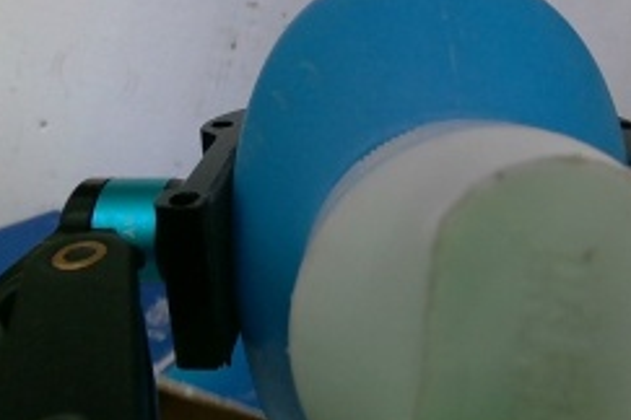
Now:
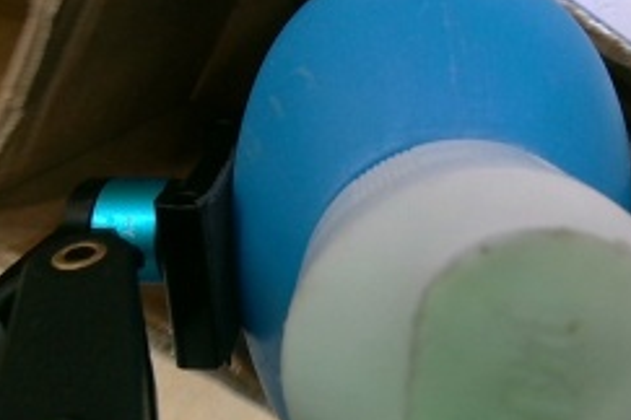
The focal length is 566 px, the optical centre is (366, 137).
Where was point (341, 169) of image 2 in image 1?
moved
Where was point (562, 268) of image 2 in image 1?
moved
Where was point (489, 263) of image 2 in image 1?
moved
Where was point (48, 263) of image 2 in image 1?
on the gripper
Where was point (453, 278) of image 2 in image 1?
moved
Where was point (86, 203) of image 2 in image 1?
on the gripper
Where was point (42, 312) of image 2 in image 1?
on the gripper
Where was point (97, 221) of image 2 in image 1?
on the gripper
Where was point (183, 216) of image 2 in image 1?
on the gripper
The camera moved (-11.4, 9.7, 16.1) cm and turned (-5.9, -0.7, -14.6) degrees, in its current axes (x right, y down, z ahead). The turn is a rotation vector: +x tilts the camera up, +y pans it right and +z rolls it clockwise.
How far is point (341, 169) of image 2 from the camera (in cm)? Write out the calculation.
In image 1: it moved, so can't triangulate
Estimated depth ≈ 7.9 cm
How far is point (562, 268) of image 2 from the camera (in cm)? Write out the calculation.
In image 1: it moved, so can't triangulate
Estimated depth ≈ 5.5 cm
